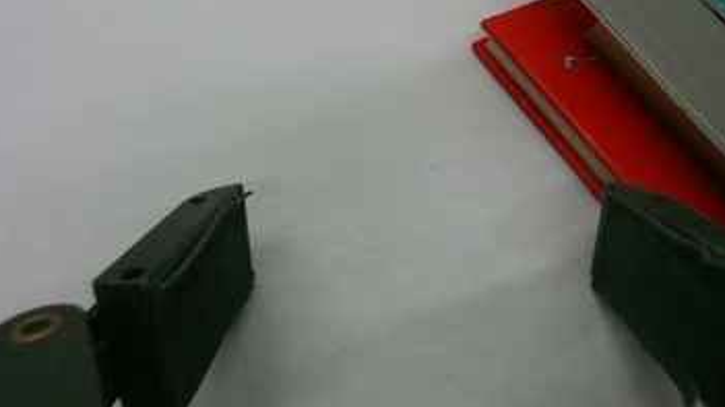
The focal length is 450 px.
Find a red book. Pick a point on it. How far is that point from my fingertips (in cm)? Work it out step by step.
Where the fingertips would meet: pixel (429, 201), depth ≈ 11.2 cm
Red book: pixel (612, 139), depth ≈ 10.6 cm
Forward = object depth - fingertip depth = 10.6 - 11.2 = -0.6 cm
Right of the fingertips ≈ 4.3 cm
Down from the fingertips ≈ -1.5 cm
Distance = sqrt(forward^2 + right^2 + down^2) = sqrt((-0.6)^2 + 4.3^2 + (-1.5)^2) = 4.6 cm
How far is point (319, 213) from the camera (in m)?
0.110
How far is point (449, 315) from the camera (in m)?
0.098
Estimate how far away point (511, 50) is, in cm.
12.0
